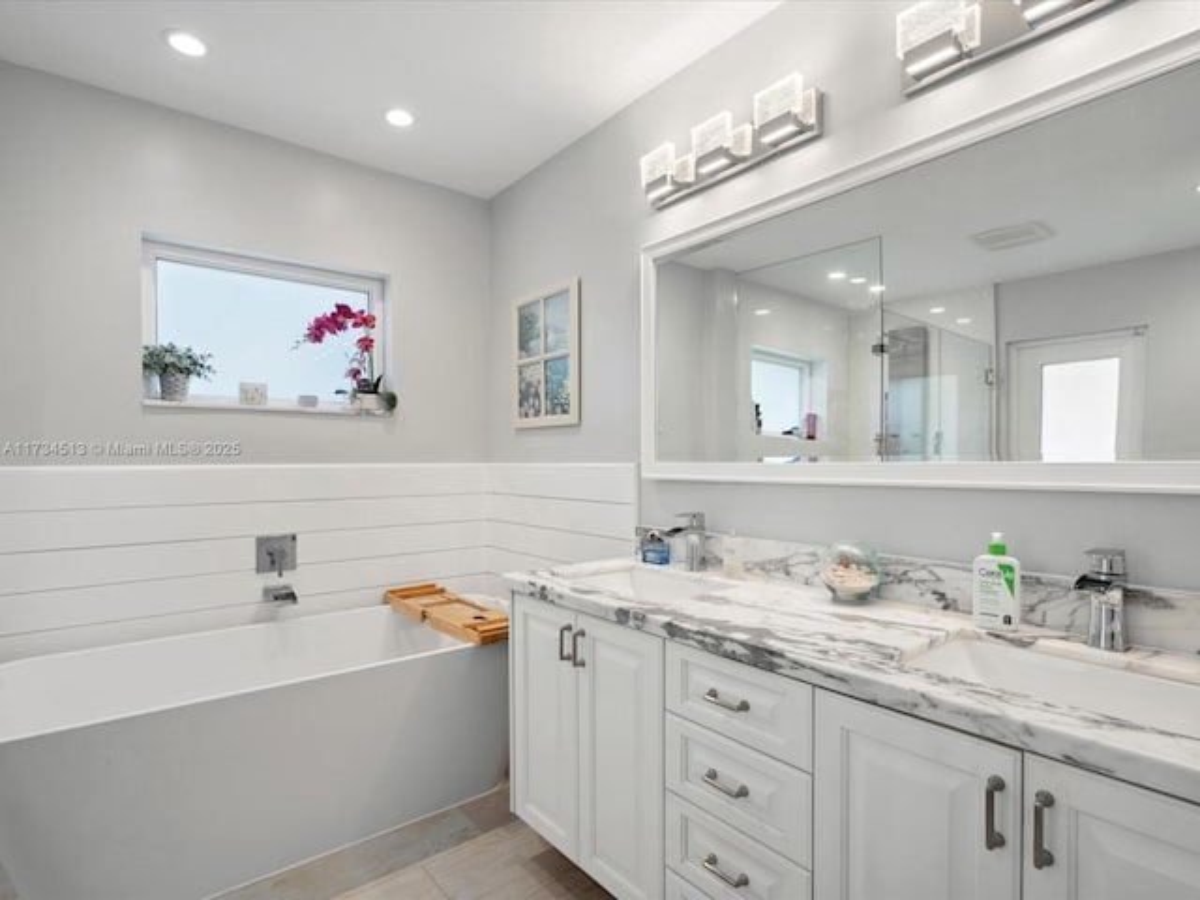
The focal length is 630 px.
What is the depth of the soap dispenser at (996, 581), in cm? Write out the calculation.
Opposite edges: (996, 531), (996, 629)
Actual size ≈ 20.3 cm
Size in pixels = 629 − 531 = 98 px
Distance from the camera = focal length × actual size / size in pixels = 630 × 20.3 / 98 = 130.5 cm
